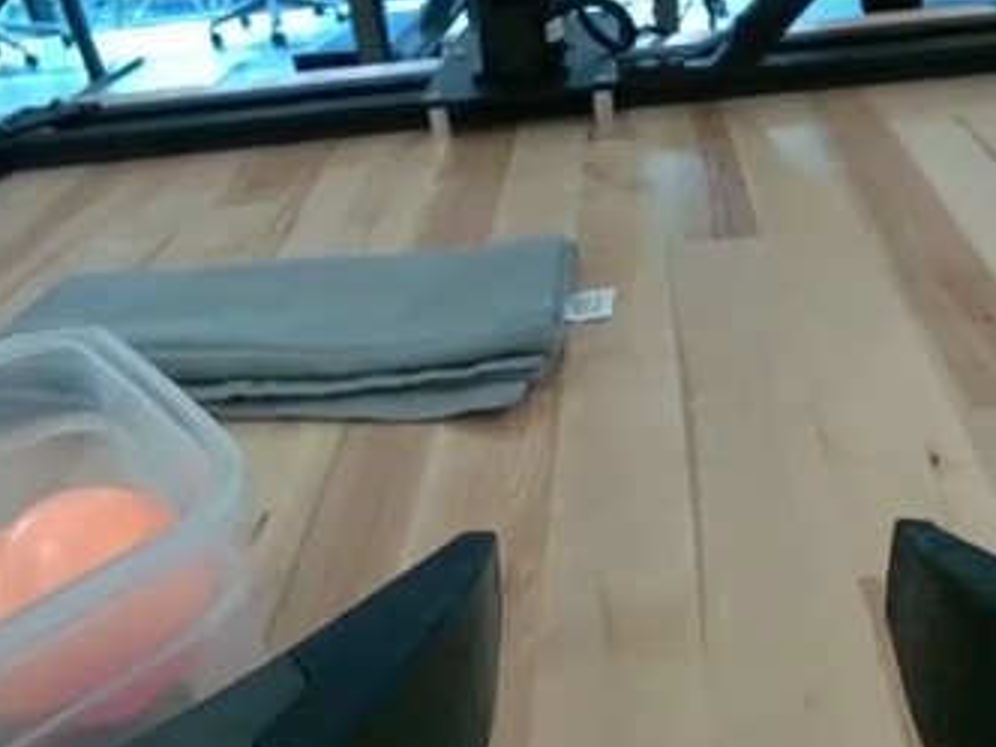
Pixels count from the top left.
How far forward is the grey cloth seen at <352, 334>, measured from the fingertips along where the gripper points in centimetres? Tell me briefly.
About 28.1 centimetres along the axis.
How far in front of the end effector tip, along its axis, is the orange ball seen at <85, 526> in centimetres? Tell me briefly.
About 8.4 centimetres along the axis.
How far is the orange ball seen at <85, 526> laterally from where the fingertips are in centimetres? Tell me briefly.
Around 11.8 centimetres left.
For the grey cloth seen at <352, 334>, what's the left/right correction for the gripper in centimetres? Tell me briefly.
Approximately 11.0 centimetres left.
